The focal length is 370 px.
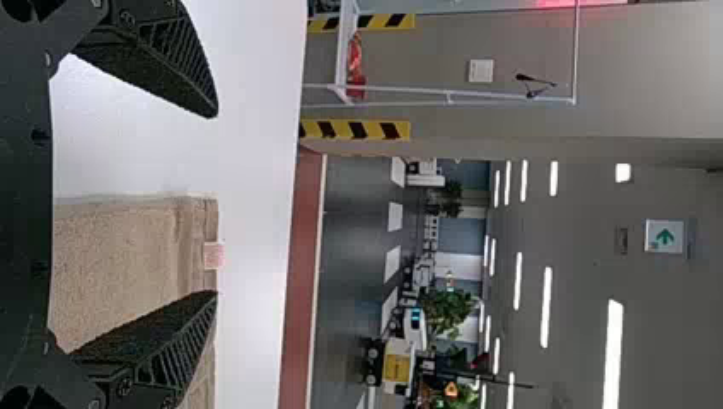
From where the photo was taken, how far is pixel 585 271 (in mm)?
4390

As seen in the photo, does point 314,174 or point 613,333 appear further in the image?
point 613,333

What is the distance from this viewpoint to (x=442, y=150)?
7.950ft

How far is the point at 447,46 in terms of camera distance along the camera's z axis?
2025 mm

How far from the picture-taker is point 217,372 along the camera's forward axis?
39.9 cm

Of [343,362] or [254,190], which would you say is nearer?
[254,190]

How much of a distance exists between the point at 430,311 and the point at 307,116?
297.62 inches

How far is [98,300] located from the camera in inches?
9.55

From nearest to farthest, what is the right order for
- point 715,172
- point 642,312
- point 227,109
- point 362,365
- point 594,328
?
point 227,109 < point 715,172 < point 642,312 < point 594,328 < point 362,365

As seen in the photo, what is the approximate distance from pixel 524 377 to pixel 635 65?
6744mm

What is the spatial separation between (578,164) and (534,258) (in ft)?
8.330

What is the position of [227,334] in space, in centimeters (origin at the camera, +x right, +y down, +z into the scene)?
(-15.0, 14.8, 41.2)

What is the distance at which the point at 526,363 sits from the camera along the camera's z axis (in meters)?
6.927

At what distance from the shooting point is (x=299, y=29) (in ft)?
1.750

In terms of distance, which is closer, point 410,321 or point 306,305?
point 306,305

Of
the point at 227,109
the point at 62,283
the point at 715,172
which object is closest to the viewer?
the point at 62,283

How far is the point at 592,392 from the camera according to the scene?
397.7 centimetres

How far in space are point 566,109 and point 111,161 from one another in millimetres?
2061

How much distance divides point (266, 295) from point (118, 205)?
0.270m

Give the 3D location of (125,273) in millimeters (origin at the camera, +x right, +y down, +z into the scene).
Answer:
(-169, 51, 263)

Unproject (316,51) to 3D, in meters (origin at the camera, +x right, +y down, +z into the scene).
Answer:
(-0.271, -0.903, 2.199)

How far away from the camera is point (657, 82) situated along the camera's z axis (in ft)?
5.807

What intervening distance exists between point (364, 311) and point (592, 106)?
12.840 ft
